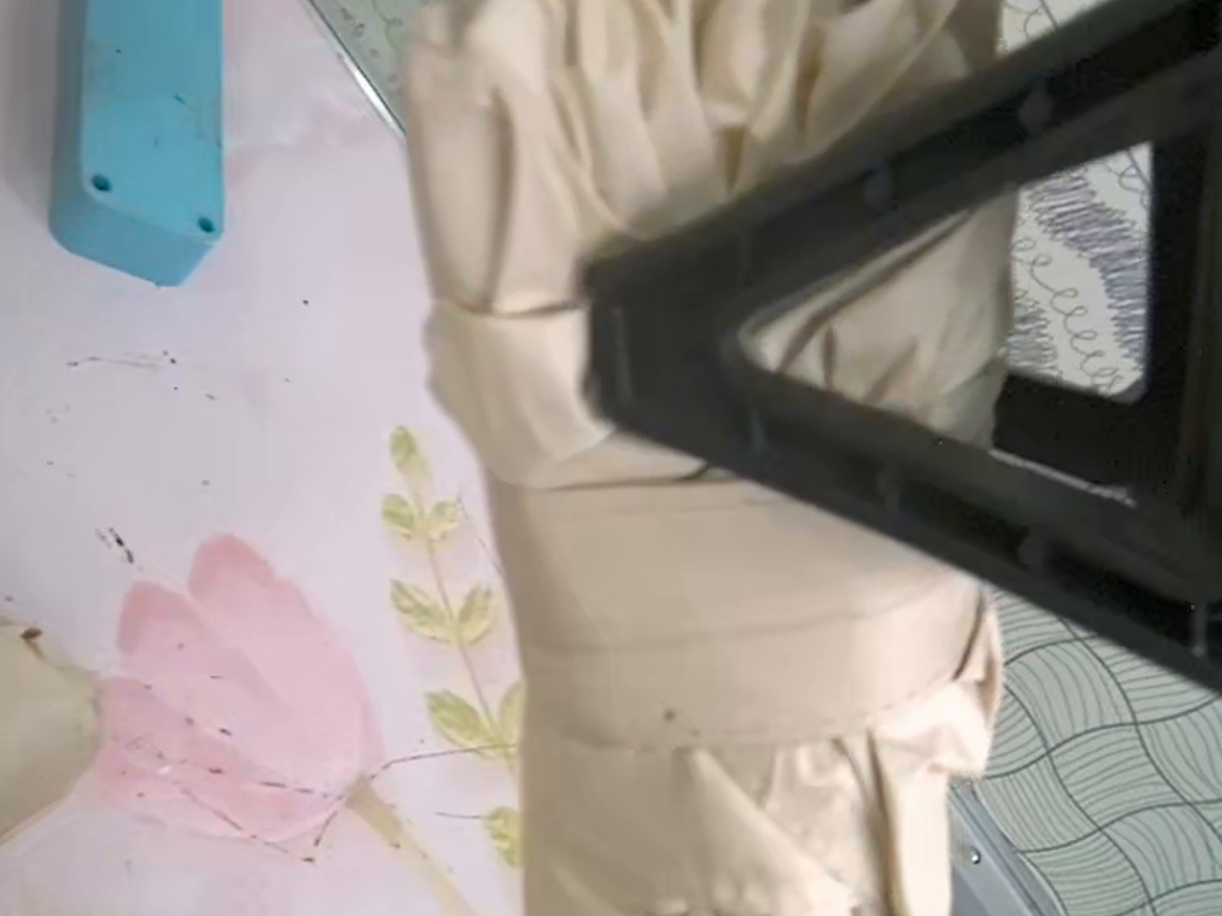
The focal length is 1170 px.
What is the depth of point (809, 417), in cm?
12.1
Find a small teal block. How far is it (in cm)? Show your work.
Location: (133, 196)
Edge pixels: (65, 65), (222, 74)
Span in pixels = sqrt((222 - 65)^2 + (74 - 65)^2) = 157 px
Physical span: about 5.5 cm
Distance from the camera = focal length * physical span / span in pixels = 1170 * 5.5 / 157 = 41.0 cm
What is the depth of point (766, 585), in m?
0.141
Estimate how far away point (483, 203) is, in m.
0.133
